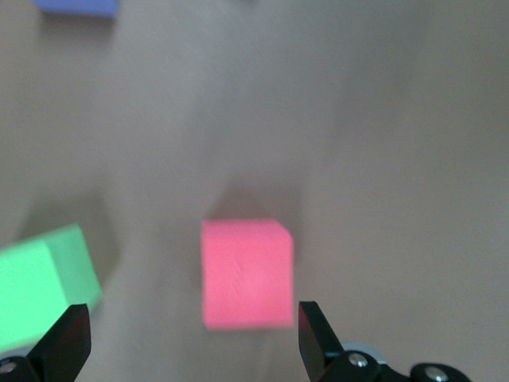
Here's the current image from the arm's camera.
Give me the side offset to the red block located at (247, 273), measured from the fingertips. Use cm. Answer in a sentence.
For the fingers to line up with the red block located at (247, 273), the hand should shift 3.1 centimeters to the right.
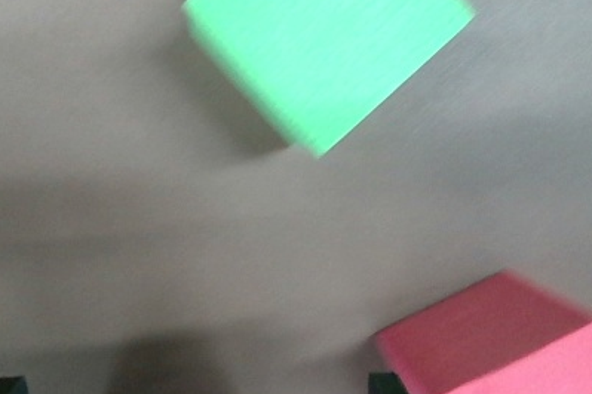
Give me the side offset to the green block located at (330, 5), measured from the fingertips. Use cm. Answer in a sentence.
For the fingers to line up with the green block located at (330, 5), the hand should shift 3.7 centimeters to the right.
